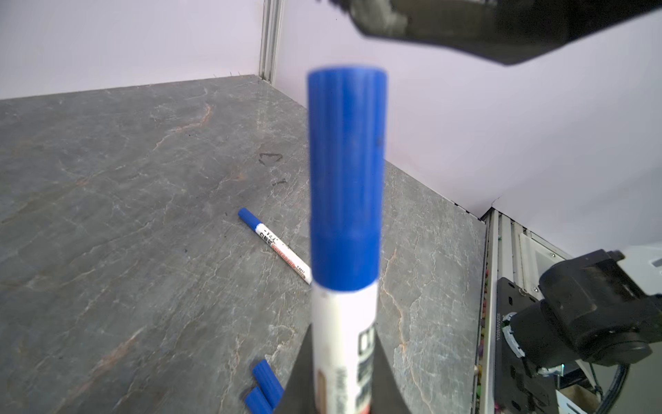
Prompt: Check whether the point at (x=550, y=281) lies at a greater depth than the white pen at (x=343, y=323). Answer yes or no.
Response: yes

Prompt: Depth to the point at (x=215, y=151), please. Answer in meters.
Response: 0.392 meters

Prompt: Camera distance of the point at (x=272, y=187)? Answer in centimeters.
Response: 37.6 centimeters

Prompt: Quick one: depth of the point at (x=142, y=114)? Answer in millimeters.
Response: 398 millimeters

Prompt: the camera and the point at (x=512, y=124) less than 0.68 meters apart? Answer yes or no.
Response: yes

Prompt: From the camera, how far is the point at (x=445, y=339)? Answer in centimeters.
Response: 29.1 centimeters

